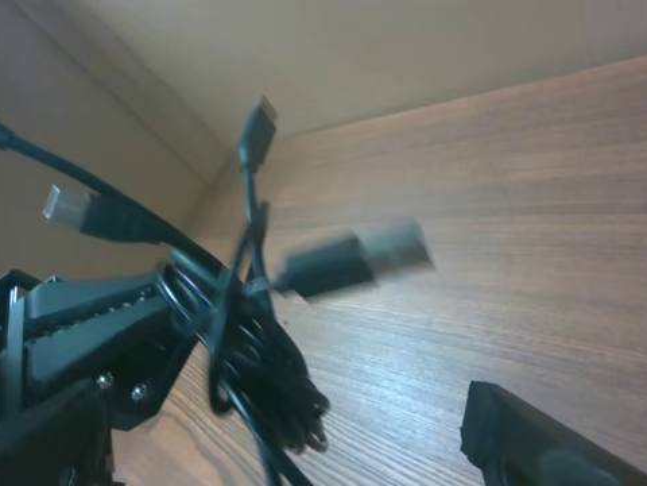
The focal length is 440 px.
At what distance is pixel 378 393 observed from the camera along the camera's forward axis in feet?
1.584

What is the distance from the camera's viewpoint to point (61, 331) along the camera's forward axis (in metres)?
0.168

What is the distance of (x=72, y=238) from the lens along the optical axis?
0.872 metres

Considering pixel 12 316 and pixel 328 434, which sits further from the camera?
pixel 328 434

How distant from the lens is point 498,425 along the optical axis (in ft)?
0.280

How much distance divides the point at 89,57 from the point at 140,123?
16.9 centimetres

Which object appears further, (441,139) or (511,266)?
(441,139)

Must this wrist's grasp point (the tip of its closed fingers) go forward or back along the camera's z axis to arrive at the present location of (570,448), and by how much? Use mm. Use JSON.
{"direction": "back", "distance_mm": 27}

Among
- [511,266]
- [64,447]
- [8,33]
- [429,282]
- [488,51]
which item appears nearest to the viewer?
[64,447]

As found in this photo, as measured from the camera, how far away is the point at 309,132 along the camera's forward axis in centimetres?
94.9

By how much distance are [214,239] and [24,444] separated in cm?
87.2

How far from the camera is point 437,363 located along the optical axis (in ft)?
1.522

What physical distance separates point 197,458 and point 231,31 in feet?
2.340

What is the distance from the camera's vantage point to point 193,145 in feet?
3.479

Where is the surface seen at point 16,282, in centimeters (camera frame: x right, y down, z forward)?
(-14.8, 1.9, 19.9)

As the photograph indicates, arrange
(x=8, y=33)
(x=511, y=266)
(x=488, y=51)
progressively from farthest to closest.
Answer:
(x=8, y=33), (x=488, y=51), (x=511, y=266)

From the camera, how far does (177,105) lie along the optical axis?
3.366ft

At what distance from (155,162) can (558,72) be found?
0.809 meters

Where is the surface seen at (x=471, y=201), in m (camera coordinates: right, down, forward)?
(0.185, -0.052, 0.567)

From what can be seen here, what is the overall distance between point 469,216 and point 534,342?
18.4cm

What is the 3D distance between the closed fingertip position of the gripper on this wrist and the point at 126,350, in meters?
0.112

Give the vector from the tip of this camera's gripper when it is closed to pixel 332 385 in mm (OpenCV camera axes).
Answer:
(17, 135, 430)

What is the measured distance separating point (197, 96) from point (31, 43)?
344mm

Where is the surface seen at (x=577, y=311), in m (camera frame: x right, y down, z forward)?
(0.231, 0.062, 0.415)

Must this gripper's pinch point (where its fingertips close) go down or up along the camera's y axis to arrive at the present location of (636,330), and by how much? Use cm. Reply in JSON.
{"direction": "down", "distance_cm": 3.8}

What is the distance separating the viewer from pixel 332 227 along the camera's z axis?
2.316 ft
